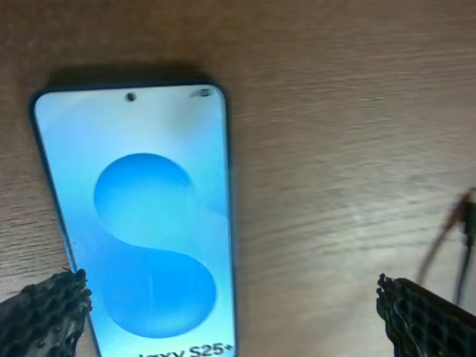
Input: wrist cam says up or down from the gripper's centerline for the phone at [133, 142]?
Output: Up.
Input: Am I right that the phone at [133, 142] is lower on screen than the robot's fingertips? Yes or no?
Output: No.
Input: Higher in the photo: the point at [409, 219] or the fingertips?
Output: The point at [409, 219].
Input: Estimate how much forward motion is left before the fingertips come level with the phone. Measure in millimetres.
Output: Roughly 55 millimeters.
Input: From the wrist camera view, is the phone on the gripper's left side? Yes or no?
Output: Yes.
